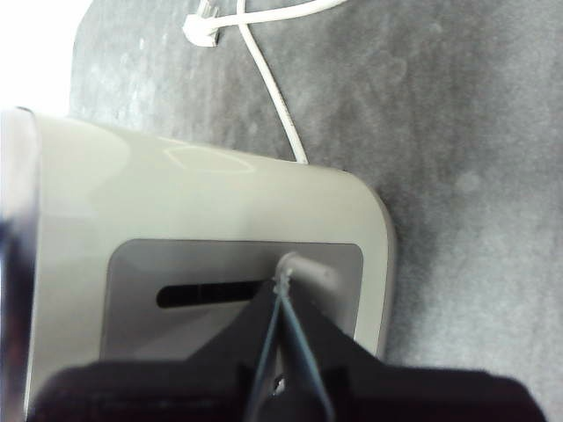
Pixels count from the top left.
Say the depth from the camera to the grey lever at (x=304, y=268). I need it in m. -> That's 0.153 m.
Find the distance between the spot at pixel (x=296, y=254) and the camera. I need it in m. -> The depth is 0.152 m.
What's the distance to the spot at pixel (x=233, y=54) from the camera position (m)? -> It's roughly 0.367 m from the lens.
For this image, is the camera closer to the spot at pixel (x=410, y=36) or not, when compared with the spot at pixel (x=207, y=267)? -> no
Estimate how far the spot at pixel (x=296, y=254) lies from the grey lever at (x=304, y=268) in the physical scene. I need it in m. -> roughly 0.007 m
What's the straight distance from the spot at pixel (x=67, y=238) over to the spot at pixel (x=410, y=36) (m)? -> The distance is about 0.198 m.
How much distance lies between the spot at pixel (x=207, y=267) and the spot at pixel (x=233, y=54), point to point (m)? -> Around 0.291 m, point to point.
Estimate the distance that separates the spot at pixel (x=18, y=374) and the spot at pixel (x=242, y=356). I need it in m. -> I'd say 0.061 m.
